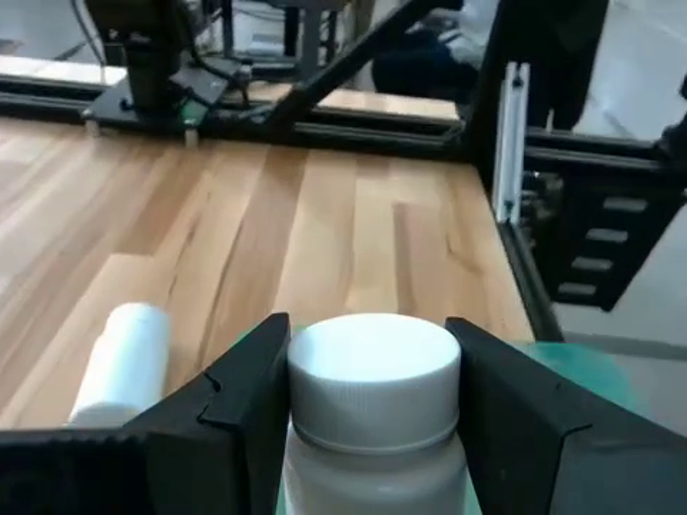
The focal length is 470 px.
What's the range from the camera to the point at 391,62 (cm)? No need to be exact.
roughly 185 centimeters
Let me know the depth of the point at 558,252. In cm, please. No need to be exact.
roughly 56 centimeters
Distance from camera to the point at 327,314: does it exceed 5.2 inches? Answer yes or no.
yes
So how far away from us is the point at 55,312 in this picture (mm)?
roughly 301 millimeters
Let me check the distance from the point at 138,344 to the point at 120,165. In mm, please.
roughly 270 millimeters
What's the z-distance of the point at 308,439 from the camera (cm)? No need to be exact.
roughly 9 centimeters
